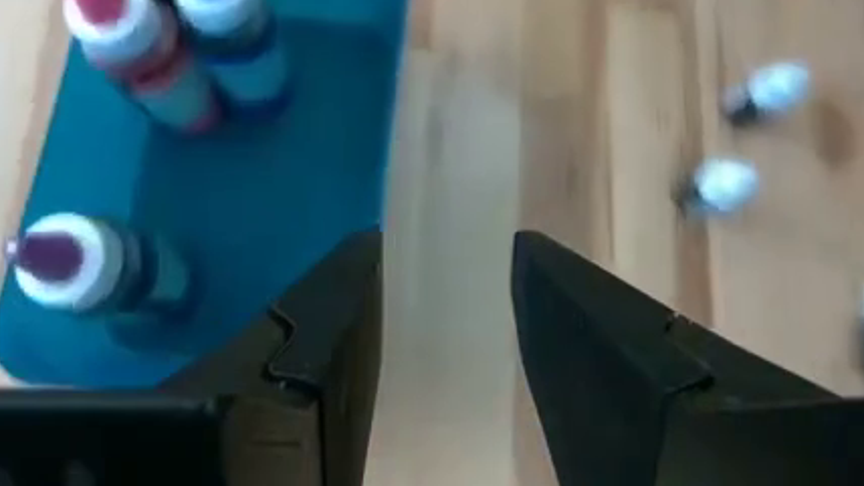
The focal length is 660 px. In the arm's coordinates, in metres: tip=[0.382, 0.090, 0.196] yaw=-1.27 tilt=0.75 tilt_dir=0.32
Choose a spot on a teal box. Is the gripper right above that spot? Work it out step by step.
Teal box: at (259, 192)
Going straight down, the gripper lands at: (432, 362)
Gap right in the image ≈ -0.077 m
Gap up in the image ≈ 0.072 m
Image right, in the arm's axes = (cos(yaw), sin(yaw)) = (cos(-1.27), sin(-1.27)) = (0.296, -0.955)
Image up, in the arm's axes = (-sin(yaw), cos(yaw)) = (0.955, 0.296)
Move = gap right × image right + gap up × image up = -0.077 × (0.296, -0.955) + 0.072 × (0.955, 0.296) = (0.046, 0.095) m
New position = tip + move = (0.382, 0.090) + (0.046, 0.095) = (0.428, 0.185) m
Length of the move = √(0.046² + 0.095²) = 0.106 m
Lined up (within 0.02 m)? 0.106 ≥ 0.02, so no
